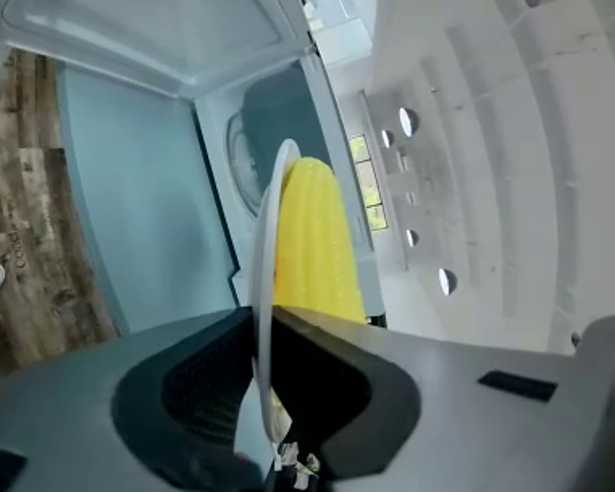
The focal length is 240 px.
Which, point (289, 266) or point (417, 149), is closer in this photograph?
point (289, 266)

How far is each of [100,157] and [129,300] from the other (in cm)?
16.7

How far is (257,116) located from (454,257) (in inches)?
249.95

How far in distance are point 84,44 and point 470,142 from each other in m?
5.461

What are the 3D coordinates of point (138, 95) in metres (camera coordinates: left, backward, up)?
(0.233, -0.245, 0.204)

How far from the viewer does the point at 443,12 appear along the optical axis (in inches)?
106.23

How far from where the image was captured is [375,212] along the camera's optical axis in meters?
6.955

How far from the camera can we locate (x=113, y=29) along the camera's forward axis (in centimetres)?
13.0

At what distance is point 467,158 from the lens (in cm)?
441.0

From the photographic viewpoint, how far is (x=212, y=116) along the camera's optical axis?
0.365 meters

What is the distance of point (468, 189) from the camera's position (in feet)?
15.414

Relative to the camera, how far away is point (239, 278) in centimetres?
41.8

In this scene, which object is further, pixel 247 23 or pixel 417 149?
pixel 417 149

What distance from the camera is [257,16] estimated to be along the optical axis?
0.197 meters

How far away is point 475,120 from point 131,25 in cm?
514.2

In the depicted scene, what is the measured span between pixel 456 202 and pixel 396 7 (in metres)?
4.167

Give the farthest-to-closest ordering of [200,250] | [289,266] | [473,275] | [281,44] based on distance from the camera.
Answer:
[473,275] → [200,250] → [281,44] → [289,266]

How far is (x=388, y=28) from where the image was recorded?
306.8 cm

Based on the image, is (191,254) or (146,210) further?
(191,254)

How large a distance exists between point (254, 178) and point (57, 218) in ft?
2.620

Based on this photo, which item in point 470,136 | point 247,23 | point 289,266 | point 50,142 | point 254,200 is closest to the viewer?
point 289,266

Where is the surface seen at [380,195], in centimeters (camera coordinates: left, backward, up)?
(-206.8, -681.5, 135.1)

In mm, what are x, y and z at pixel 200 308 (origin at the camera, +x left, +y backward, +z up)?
(155, -347, -100)
